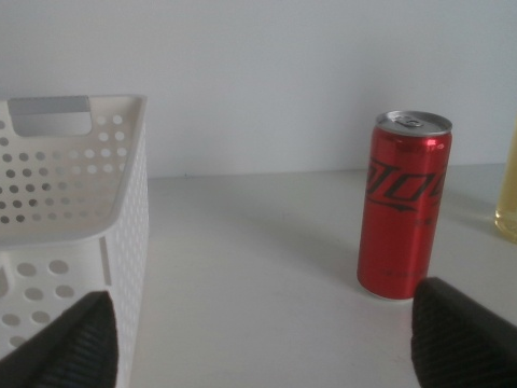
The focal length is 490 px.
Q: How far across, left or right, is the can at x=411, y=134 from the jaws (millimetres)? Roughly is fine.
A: right: 104
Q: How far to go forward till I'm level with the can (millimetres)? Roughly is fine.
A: 222
